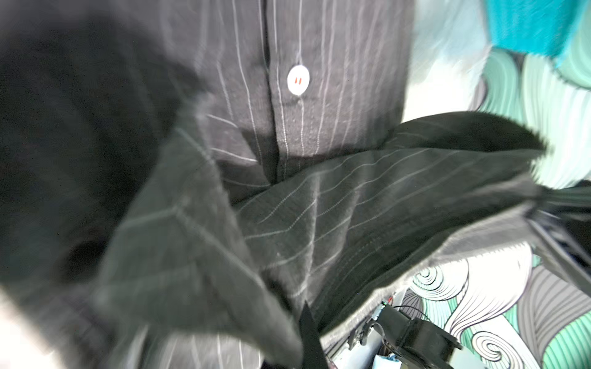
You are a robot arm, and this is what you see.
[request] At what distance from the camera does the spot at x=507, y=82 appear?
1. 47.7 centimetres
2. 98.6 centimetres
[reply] 1.
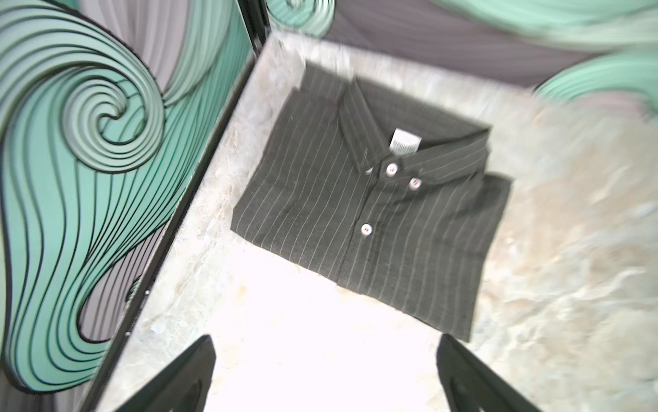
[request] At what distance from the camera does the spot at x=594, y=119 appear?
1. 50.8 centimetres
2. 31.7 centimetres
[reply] 2.
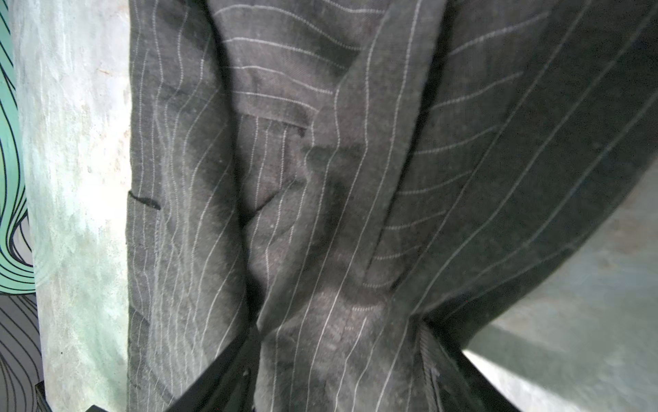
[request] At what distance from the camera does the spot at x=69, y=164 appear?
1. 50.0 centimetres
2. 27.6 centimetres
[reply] 2.
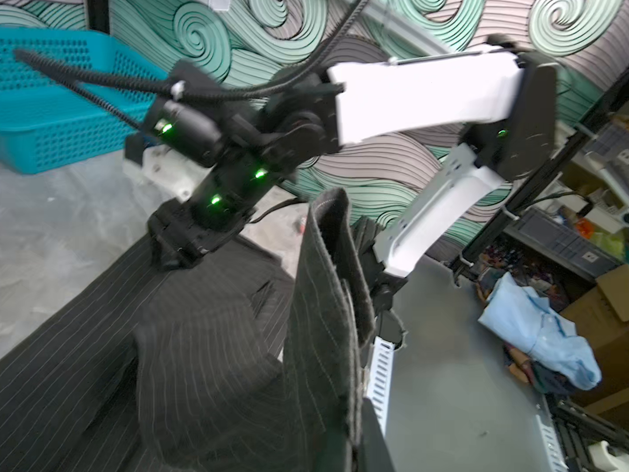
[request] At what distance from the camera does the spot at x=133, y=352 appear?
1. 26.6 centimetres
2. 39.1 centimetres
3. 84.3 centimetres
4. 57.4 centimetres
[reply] 2.
